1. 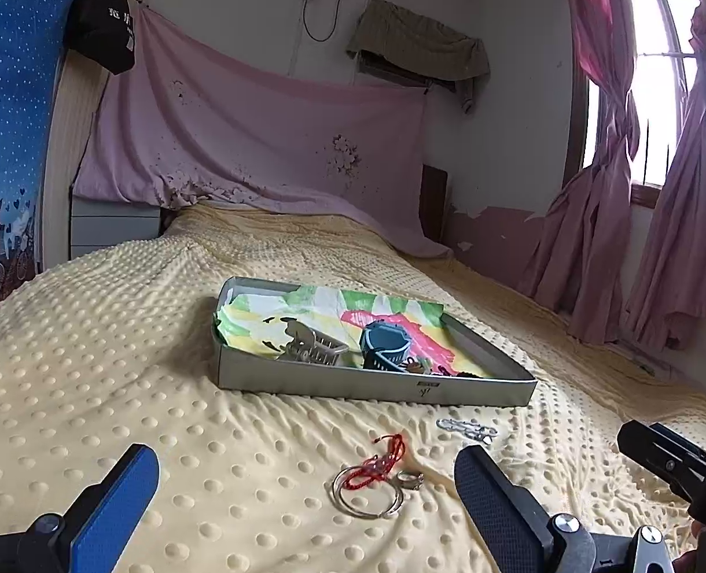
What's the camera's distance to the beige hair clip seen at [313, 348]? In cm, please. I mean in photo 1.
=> 30.7
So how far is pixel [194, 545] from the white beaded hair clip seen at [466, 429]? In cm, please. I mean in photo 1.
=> 24.3
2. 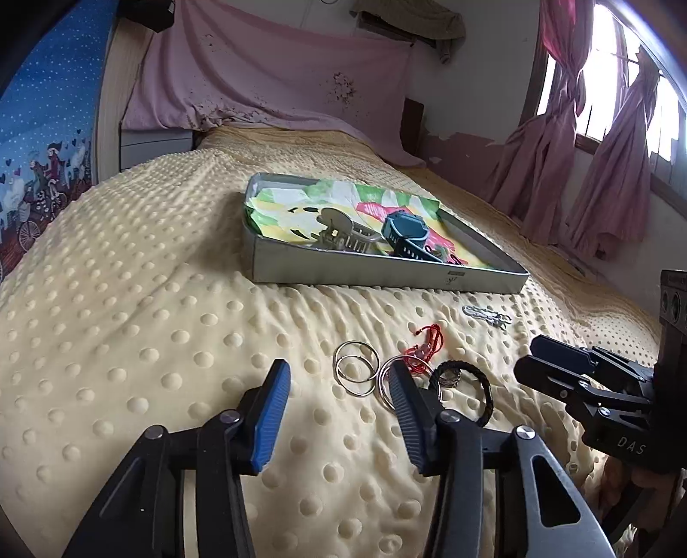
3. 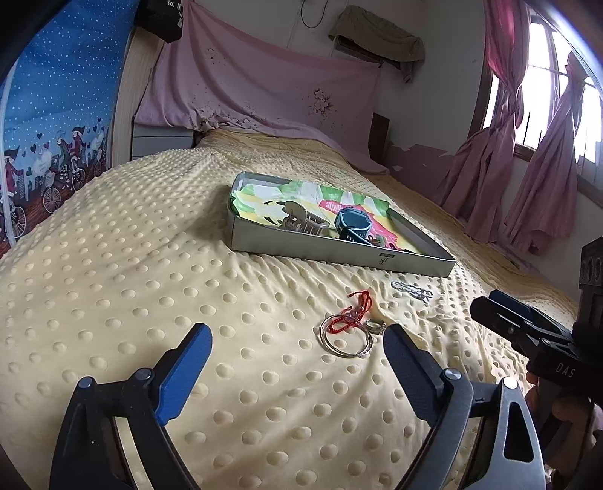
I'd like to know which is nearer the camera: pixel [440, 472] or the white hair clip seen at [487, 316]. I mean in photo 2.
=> pixel [440, 472]
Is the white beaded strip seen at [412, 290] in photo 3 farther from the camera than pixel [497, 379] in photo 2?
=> yes
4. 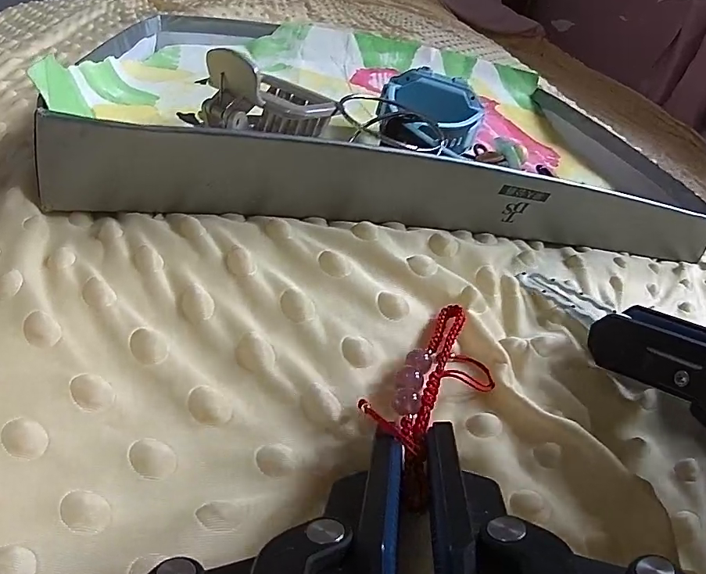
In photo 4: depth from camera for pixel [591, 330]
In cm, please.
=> 14.9
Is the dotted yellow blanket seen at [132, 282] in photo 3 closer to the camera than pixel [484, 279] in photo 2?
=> yes
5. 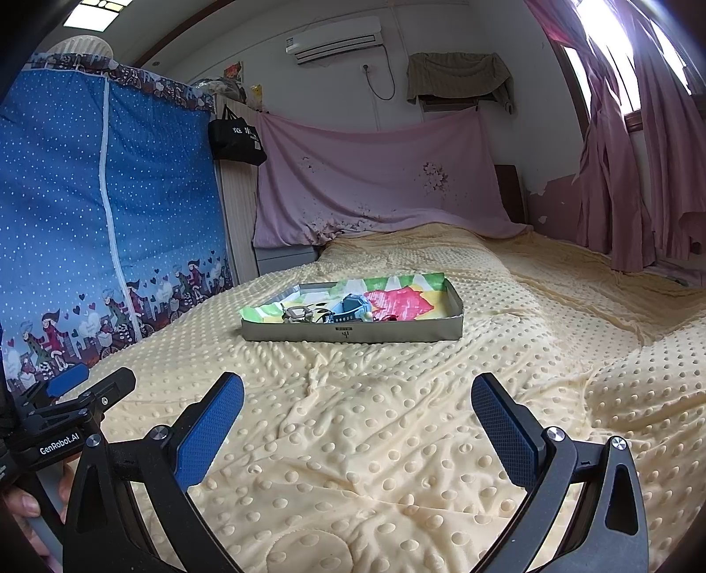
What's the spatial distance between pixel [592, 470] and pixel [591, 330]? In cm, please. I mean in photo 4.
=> 5.3
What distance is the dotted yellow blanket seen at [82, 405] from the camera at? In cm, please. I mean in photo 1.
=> 17.9
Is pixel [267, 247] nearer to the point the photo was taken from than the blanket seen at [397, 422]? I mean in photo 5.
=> no
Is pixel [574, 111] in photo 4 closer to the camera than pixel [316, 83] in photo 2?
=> yes
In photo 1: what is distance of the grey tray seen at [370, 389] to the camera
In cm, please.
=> 29.5
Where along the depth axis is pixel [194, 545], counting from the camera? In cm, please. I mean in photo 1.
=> 12.4
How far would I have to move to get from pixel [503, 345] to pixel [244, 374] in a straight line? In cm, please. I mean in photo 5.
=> 34.5
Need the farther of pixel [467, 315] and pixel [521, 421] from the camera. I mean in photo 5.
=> pixel [467, 315]
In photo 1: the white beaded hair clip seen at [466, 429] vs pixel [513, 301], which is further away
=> pixel [513, 301]
